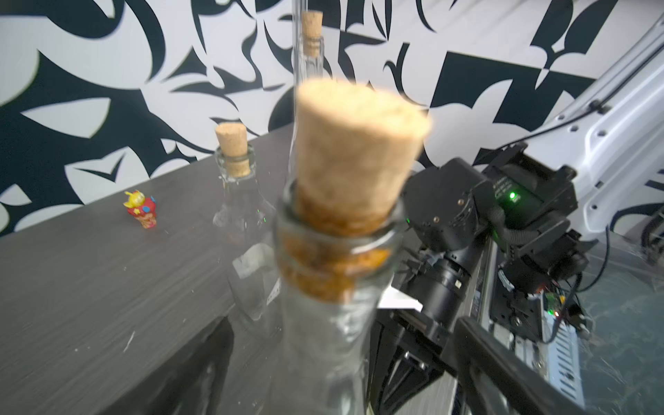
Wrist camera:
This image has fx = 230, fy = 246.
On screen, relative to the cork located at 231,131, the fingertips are lower.
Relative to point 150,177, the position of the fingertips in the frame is lower.
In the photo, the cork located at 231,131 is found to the left of the gripper.
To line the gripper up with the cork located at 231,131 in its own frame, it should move 79mm to the left and 52mm up.
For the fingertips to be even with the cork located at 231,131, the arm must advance 114mm.
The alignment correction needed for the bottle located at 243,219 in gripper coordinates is 85mm to the left and 21mm down.
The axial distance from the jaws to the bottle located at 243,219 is 116mm.
